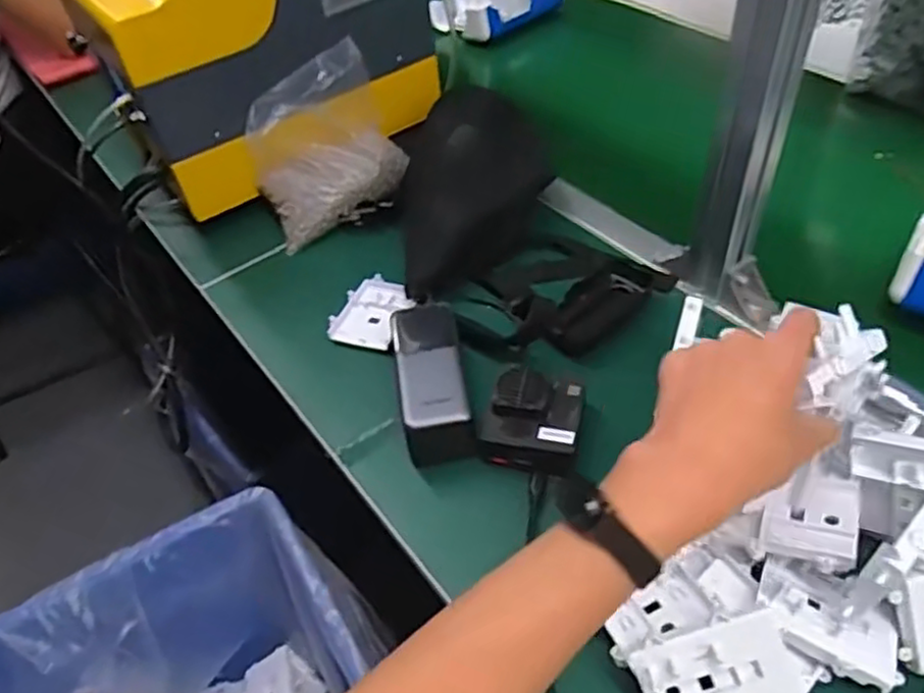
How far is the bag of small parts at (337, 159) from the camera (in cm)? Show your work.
Edge pixels: (286, 76), (352, 217)
True size ≈ 16.7 cm
Size in the image = sqrt((352 - 286)^2 + (217 - 76)^2) = 156 px
Focal length ≈ 710 px
Distance from the camera = focal length * true size / size in the image = 710 * 16.7 / 156 = 76.0 cm
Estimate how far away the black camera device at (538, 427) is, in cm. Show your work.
Edge pixels: (541, 372), (521, 469)
True size ≈ 7.8 cm
Size in the image = sqrt((541 - 521)^2 + (469 - 372)^2) = 99 px
Distance from the camera = focal length * true size / size in the image = 710 * 7.8 / 99 = 55.9 cm
